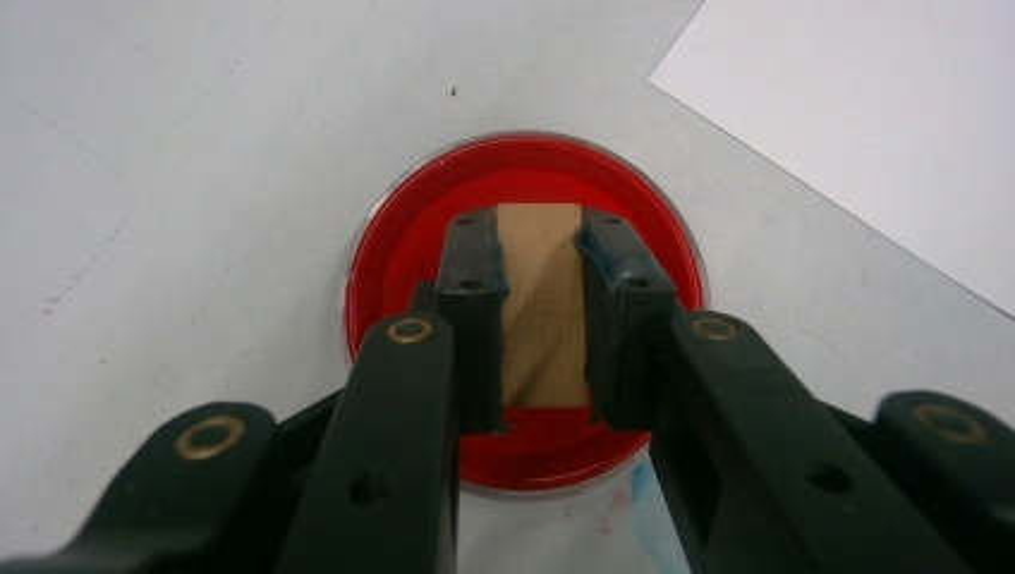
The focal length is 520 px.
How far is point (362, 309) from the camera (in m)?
0.111
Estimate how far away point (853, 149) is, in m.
0.129
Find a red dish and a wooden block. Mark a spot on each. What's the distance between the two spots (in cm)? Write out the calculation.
Red dish: at (508, 168), depth ≈ 11.8 cm
Wooden block: at (544, 304), depth ≈ 9.9 cm
Difference across the image ≈ 3.1 cm
Depth difference = 11.8 - 9.9 = 1.9 cm
Straight-line distance = √(difference across the image² + depth difference²) = √(3.1² + 1.9²) = 3.6 cm
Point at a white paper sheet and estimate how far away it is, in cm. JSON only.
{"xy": [860, 89], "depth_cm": 13.1}
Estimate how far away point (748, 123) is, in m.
0.131
